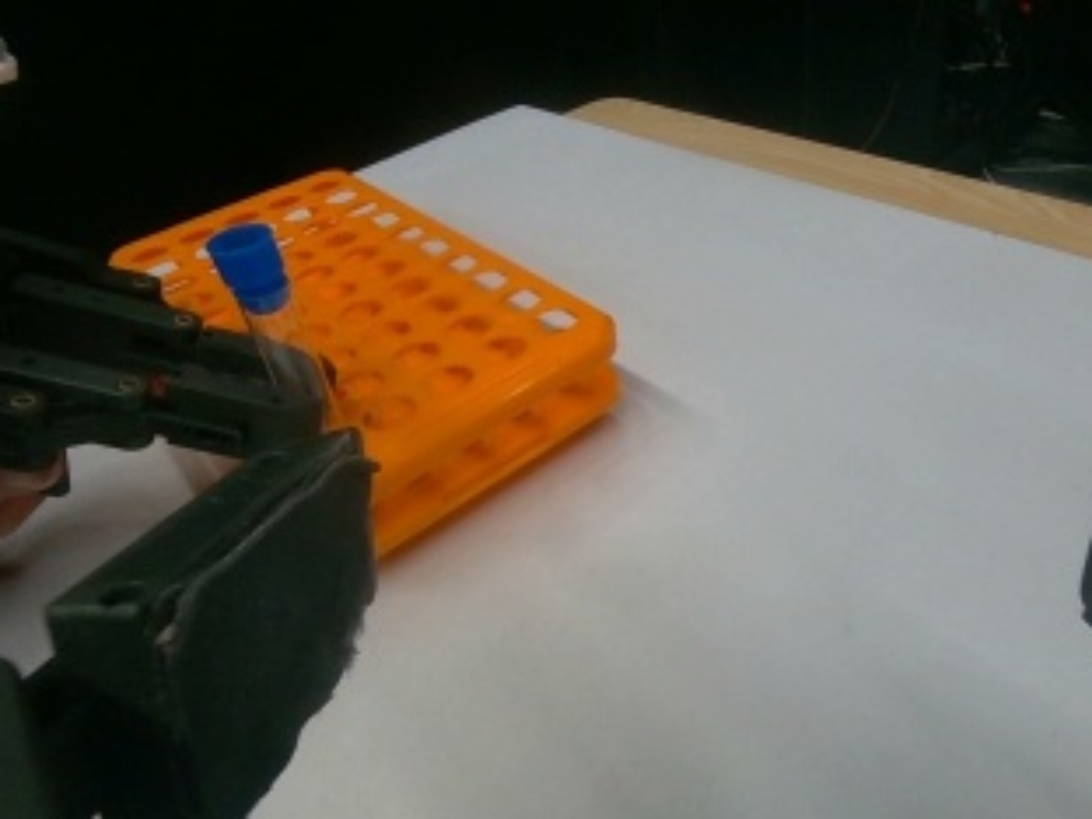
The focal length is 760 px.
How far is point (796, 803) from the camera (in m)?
0.187
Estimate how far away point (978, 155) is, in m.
1.759
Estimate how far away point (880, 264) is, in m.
0.375
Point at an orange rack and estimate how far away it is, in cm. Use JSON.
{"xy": [467, 351], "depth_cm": 26.6}
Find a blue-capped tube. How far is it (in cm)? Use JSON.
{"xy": [239, 246], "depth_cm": 18.6}
